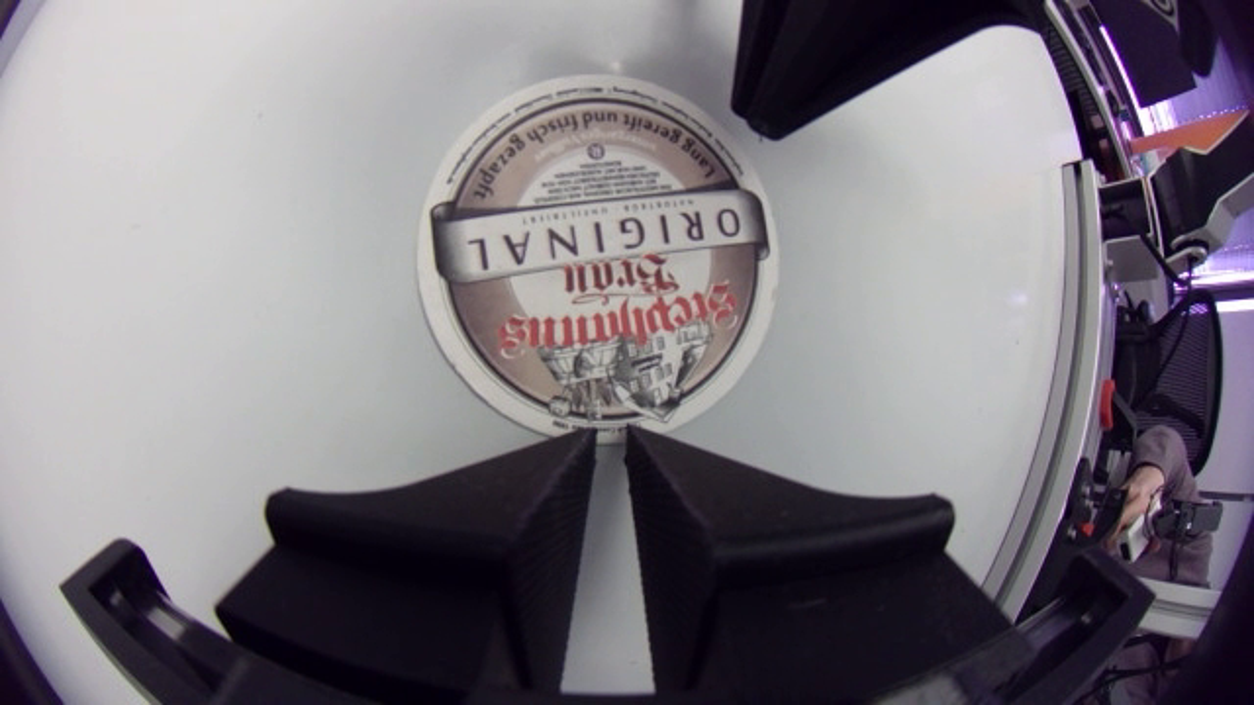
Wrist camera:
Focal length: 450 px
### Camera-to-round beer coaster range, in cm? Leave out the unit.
11.7

